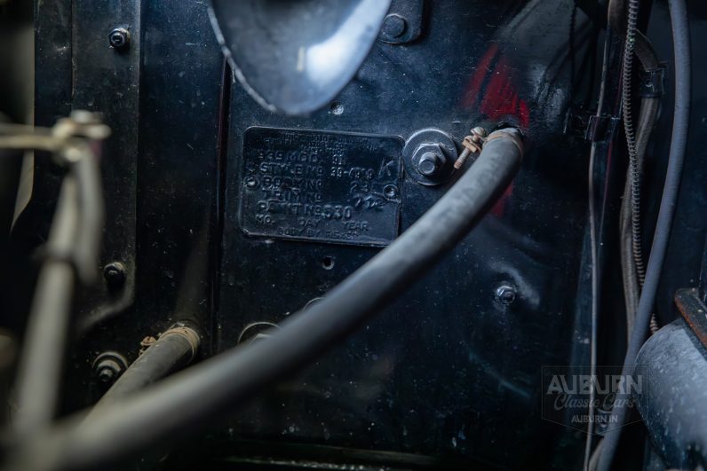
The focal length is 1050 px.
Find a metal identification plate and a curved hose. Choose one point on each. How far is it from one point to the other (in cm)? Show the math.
Metal identification plate: pixel (320, 186), depth: about 66.7 cm
Curved hose: pixel (633, 188), depth: about 62.3 cm
Difference across the image: about 18.8 cm
Depth difference = 66.7 - 62.3 = 4.4 cm
Straight-line distance = sqrt(difference across the image^2 + depth difference^2) = sqrt(18.8^2 + 4.4^2) = 19.3 cm
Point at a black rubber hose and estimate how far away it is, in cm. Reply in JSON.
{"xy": [154, 365], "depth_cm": 63.6}
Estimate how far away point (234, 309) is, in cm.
68.7
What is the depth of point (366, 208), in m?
0.66
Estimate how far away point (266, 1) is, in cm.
55.9
